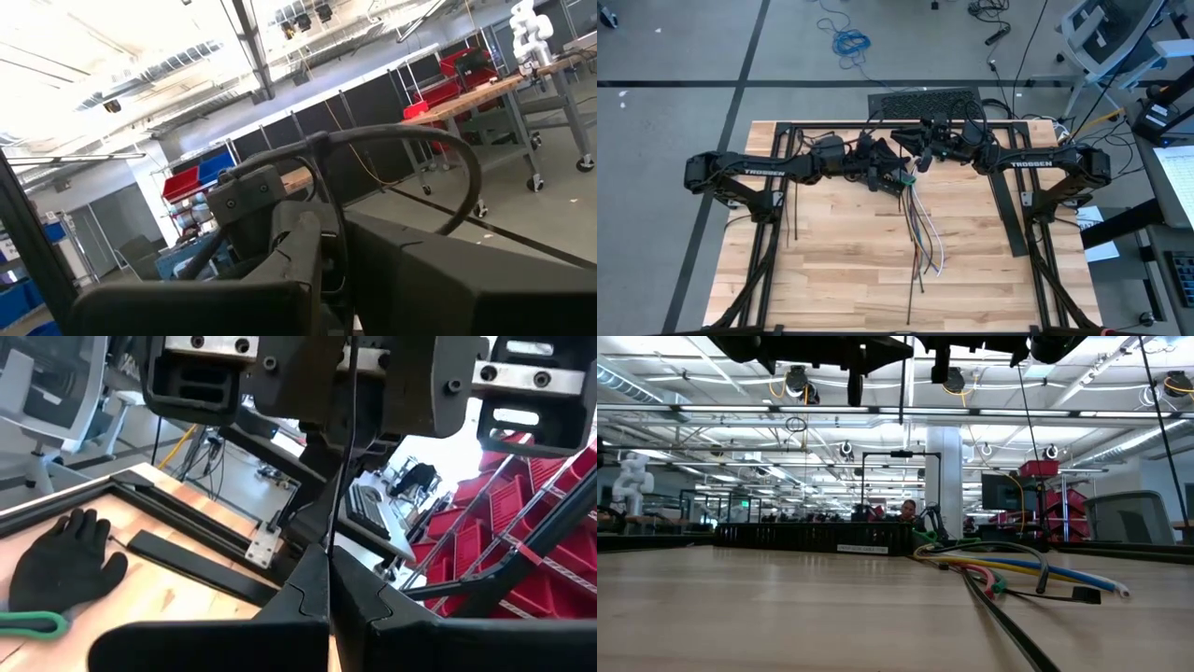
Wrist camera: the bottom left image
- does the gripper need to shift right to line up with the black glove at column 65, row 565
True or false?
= False
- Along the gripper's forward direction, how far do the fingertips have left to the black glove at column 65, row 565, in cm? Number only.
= 23.2
